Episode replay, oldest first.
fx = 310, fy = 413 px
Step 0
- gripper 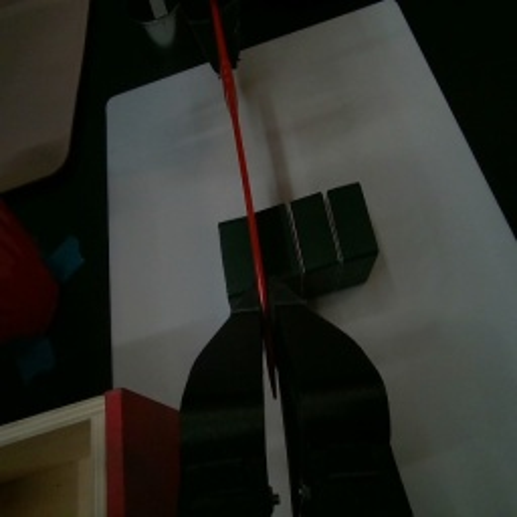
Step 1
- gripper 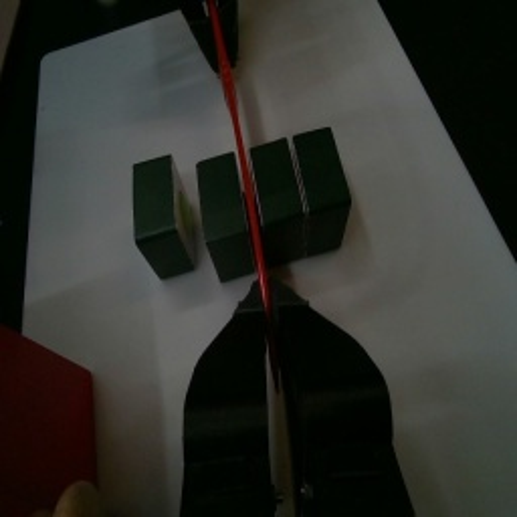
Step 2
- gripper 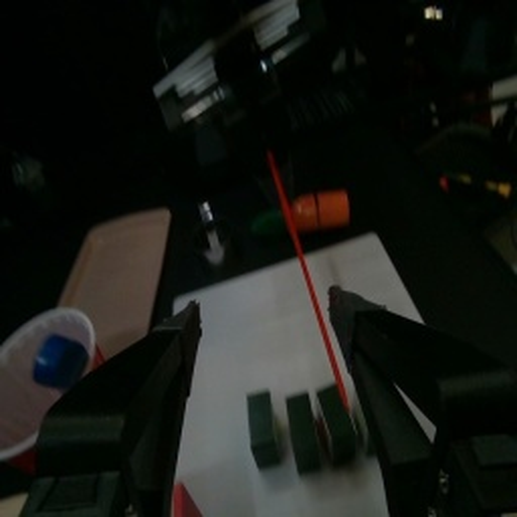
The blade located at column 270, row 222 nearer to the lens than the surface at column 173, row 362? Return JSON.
{"value": false}
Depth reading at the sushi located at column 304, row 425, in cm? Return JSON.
{"value_cm": 23.8}
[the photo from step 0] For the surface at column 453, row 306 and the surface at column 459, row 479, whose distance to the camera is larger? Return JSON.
{"value": "surface at column 453, row 306"}
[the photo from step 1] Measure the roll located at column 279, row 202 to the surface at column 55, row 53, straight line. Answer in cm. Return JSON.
{"value_cm": 24.5}
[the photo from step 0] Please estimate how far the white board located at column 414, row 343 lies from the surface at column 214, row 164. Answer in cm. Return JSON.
{"value_cm": 17.1}
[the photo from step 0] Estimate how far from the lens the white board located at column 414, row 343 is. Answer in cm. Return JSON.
{"value_cm": 18.5}
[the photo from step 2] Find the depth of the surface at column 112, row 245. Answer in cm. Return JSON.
{"value_cm": 50.1}
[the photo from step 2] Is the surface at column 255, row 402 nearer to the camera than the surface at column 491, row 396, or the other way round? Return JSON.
{"value": "surface at column 491, row 396"}
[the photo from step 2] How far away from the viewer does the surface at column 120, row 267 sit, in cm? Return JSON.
{"value_cm": 46.1}
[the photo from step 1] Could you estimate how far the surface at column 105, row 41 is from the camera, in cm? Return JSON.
{"value_cm": 26.2}
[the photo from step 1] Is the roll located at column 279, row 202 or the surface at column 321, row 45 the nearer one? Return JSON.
{"value": "roll located at column 279, row 202"}
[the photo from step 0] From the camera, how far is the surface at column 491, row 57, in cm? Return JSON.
{"value_cm": 25.0}
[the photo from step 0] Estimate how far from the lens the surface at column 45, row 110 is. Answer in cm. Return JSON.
{"value_cm": 29.3}
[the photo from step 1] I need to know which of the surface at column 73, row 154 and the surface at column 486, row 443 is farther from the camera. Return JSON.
{"value": "surface at column 73, row 154"}
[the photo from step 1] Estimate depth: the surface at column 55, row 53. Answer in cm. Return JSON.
{"value_cm": 26.2}
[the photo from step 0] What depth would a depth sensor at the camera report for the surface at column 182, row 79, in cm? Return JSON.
{"value_cm": 28.3}
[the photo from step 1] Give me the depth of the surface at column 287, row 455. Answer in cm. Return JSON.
{"value_cm": 13.9}
